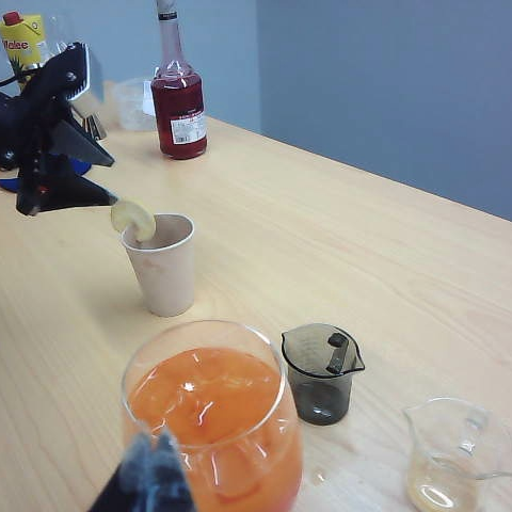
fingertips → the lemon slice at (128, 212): 42.3 centimeters
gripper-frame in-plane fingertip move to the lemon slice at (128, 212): left: 7.4 centimeters, down: 14.6 centimeters
